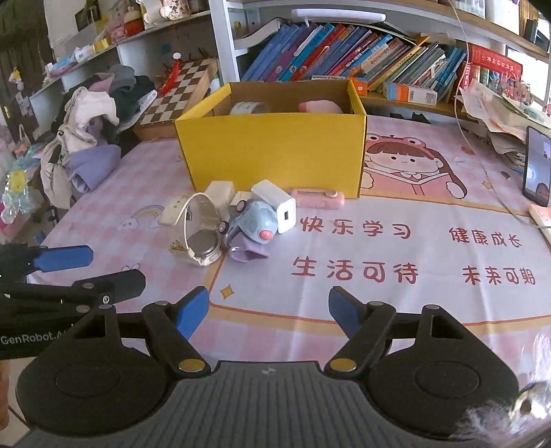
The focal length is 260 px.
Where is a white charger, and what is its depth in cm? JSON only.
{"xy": [264, 190], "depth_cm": 29.3}
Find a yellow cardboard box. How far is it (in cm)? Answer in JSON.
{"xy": [286, 146], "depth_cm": 29.7}
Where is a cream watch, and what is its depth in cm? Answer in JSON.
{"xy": [203, 243], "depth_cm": 27.9}
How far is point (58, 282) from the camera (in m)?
0.277
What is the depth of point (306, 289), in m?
0.243
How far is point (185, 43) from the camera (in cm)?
77.0
